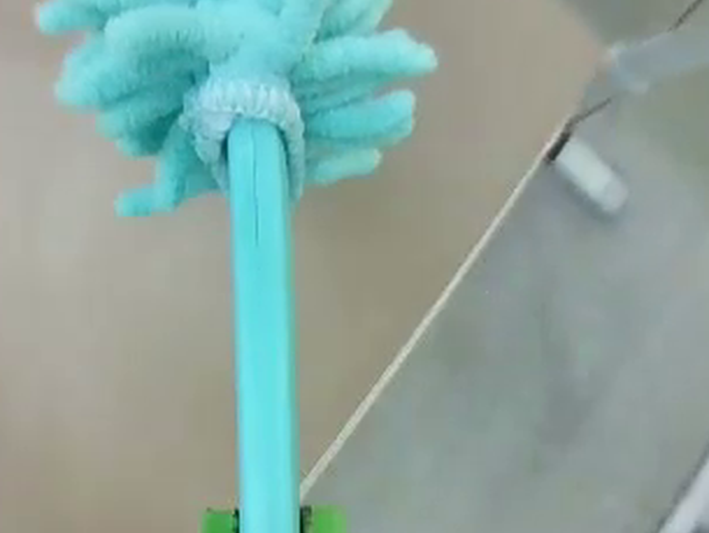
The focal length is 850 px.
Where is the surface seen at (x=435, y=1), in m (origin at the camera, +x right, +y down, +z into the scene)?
(0.046, -0.138, 0.432)

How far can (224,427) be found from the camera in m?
0.42

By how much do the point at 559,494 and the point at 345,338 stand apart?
3.521 ft

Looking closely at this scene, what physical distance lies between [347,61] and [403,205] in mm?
284

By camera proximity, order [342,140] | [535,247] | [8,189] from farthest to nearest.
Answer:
1. [535,247]
2. [8,189]
3. [342,140]

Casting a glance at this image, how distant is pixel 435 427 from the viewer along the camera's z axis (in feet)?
4.45

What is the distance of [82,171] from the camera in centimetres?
40.9

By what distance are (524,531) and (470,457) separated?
16.9cm

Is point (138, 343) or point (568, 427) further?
point (568, 427)

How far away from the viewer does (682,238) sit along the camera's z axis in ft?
4.49

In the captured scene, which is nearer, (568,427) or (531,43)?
(531,43)

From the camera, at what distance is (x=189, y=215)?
0.41 meters

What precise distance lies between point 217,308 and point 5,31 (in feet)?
0.60

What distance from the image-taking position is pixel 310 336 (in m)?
0.43

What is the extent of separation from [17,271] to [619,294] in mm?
1136

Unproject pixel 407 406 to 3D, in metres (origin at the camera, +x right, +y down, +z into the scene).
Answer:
(0.089, 0.221, 1.352)

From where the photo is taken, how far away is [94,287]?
0.41 metres

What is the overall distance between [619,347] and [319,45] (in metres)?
1.31

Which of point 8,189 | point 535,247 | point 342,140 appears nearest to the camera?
point 342,140

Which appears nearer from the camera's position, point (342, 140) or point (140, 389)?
point (342, 140)

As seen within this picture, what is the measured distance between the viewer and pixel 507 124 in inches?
17.32

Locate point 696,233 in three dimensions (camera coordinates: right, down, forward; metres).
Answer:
(0.584, -0.060, 1.371)

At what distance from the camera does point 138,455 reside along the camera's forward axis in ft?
1.37
